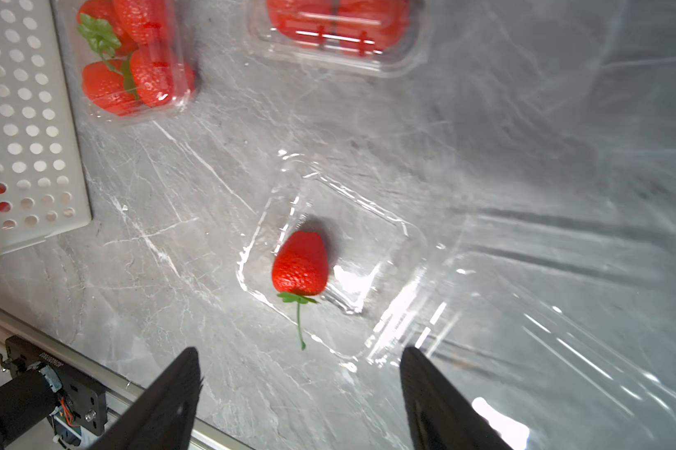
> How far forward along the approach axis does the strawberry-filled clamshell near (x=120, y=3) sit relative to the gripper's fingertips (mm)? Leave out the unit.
156
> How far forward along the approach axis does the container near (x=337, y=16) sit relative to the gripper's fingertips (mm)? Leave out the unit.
104
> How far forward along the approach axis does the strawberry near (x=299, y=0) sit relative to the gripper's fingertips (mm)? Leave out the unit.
112
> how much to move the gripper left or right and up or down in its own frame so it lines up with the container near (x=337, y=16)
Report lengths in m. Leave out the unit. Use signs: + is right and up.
[+0.017, +0.105]
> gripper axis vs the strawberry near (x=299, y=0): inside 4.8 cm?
no
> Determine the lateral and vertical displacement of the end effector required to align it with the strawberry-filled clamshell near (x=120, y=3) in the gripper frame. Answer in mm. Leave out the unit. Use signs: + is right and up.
[-121, +117]
